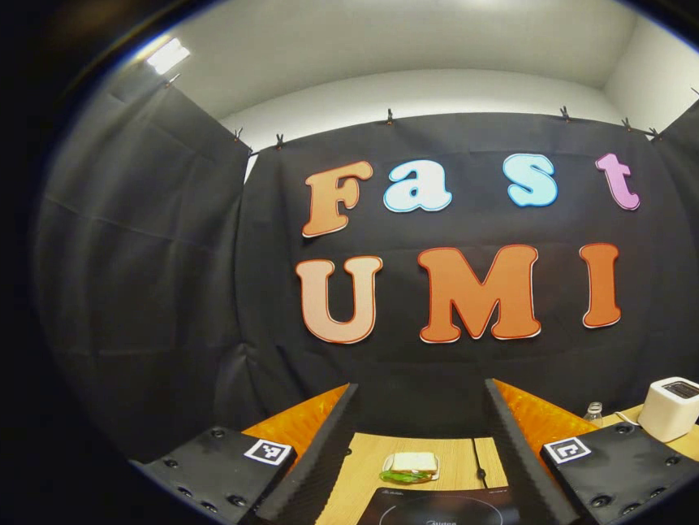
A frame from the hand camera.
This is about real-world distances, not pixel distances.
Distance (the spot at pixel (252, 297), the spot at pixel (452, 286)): 66 centimetres.
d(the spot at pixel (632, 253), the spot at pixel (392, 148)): 93 centimetres.
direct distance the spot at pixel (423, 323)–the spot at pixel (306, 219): 56 centimetres.
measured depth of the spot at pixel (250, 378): 76 centimetres.
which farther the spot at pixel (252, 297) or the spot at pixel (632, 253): The spot at pixel (252, 297).
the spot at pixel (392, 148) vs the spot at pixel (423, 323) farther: The spot at pixel (392, 148).
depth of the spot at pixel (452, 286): 62 centimetres.
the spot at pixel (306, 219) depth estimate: 89 centimetres.
